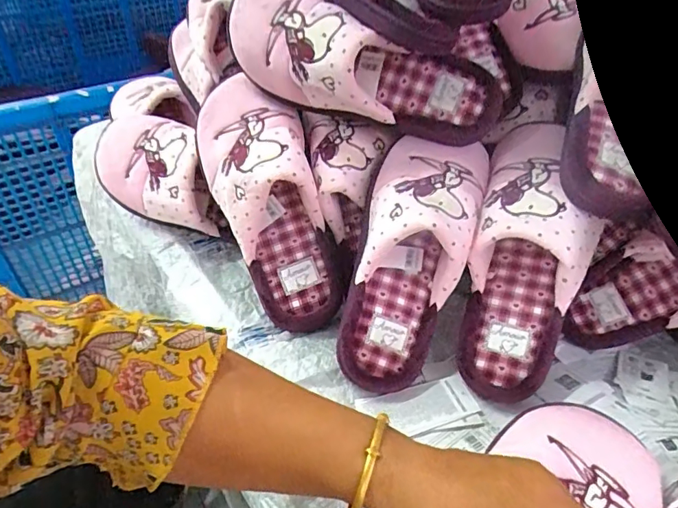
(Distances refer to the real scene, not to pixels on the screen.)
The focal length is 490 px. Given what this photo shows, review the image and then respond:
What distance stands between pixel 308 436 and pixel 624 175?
30.3cm

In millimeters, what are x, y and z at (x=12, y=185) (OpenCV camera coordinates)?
(-496, -105, 743)

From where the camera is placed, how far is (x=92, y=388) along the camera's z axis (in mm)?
257

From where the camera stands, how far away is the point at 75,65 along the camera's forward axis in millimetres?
1307

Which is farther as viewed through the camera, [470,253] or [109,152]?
[109,152]

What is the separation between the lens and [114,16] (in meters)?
1.320

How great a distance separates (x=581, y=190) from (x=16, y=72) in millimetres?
1338

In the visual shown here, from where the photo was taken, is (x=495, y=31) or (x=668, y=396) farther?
(x=495, y=31)

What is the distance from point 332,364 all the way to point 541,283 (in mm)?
189

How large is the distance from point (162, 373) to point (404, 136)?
28.9cm

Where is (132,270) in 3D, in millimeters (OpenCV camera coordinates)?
(-253, 20, 599)

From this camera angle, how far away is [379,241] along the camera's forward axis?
0.390m

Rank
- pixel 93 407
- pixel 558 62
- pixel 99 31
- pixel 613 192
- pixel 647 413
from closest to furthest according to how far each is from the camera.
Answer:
1. pixel 93 407
2. pixel 613 192
3. pixel 647 413
4. pixel 558 62
5. pixel 99 31

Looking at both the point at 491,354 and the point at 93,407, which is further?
the point at 491,354

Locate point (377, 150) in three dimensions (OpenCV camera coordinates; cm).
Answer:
(3.6, -9.6, 45.6)

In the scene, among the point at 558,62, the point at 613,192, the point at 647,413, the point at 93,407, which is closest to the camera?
the point at 93,407

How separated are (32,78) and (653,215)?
1.437 meters

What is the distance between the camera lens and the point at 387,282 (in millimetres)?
417

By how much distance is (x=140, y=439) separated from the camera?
0.857ft

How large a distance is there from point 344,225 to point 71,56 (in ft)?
3.899

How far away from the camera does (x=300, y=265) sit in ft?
1.476

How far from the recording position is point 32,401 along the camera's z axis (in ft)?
0.781

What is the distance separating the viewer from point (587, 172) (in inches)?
14.84
